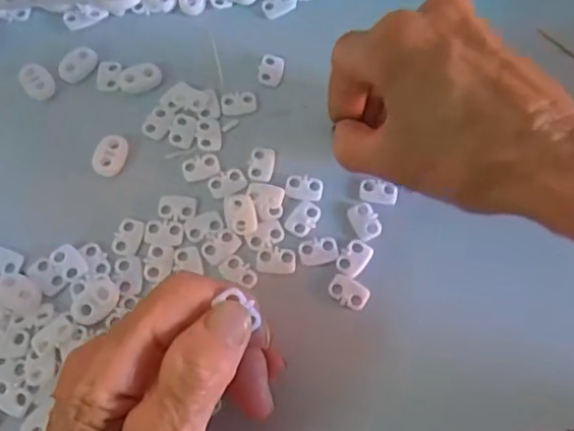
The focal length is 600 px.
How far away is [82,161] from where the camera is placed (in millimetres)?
295

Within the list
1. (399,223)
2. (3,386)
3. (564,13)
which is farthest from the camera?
(564,13)

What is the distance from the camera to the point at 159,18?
337mm

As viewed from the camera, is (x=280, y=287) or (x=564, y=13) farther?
(x=564, y=13)

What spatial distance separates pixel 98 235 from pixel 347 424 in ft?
0.470

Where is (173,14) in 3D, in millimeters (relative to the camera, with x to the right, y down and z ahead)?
(-64, -113, 337)

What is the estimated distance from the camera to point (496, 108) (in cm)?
20.9

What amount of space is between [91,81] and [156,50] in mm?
39

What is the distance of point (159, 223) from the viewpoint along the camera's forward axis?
0.943ft

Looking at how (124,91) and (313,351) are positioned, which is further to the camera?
(124,91)

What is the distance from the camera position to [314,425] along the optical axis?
10.28 inches

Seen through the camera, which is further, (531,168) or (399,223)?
(399,223)

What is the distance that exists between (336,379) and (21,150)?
0.188 meters

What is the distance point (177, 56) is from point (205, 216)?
0.097 m

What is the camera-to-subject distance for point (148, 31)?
33.5 cm

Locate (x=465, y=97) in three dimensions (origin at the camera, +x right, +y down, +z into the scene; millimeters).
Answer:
(63, -42, 212)

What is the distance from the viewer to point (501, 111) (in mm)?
209

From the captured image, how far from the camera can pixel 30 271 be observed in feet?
0.908

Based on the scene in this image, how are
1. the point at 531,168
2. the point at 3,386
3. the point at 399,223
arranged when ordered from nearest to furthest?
the point at 531,168
the point at 3,386
the point at 399,223

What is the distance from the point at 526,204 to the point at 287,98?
15.1 centimetres

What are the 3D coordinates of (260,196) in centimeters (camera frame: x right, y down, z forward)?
(-1.3, -0.9, 28.9)

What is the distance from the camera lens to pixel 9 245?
282 millimetres
